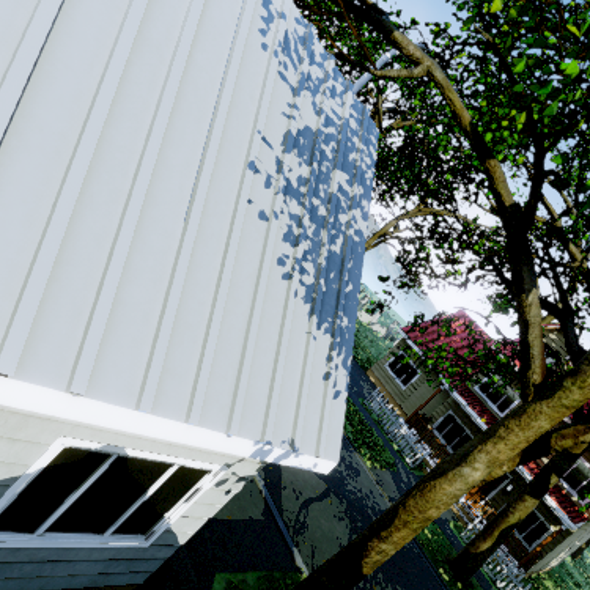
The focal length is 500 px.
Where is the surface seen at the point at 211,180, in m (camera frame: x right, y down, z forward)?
(-0.70, -0.99, 4.55)

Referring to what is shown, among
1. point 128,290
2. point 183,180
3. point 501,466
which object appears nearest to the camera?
point 128,290

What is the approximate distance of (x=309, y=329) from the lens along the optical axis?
18.0ft

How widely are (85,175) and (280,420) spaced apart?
109 inches

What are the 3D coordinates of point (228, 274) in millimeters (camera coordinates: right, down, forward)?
(-555, -169, 4522)

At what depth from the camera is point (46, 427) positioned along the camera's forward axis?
4.07 meters

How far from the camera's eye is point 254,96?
203 inches

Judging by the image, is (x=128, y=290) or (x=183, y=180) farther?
(x=183, y=180)

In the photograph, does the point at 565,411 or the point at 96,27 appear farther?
the point at 565,411

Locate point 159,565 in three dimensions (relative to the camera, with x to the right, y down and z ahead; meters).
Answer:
(-1.64, 3.35, 6.27)

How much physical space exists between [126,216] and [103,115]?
69 centimetres

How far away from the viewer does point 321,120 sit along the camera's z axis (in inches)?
240

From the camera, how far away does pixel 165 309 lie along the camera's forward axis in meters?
3.93

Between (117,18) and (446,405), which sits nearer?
(117,18)

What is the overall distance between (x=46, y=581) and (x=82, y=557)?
41cm

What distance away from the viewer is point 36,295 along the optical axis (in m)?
3.18

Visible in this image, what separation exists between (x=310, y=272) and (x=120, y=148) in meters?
2.46

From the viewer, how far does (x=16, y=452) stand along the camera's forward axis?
161 inches

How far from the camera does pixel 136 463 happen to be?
4.92 metres

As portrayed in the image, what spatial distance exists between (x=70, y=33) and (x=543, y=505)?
77.2ft

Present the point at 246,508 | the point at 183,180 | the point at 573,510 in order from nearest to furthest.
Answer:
1. the point at 183,180
2. the point at 246,508
3. the point at 573,510

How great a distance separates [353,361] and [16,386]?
26.4m

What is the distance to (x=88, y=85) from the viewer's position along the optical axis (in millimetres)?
3684
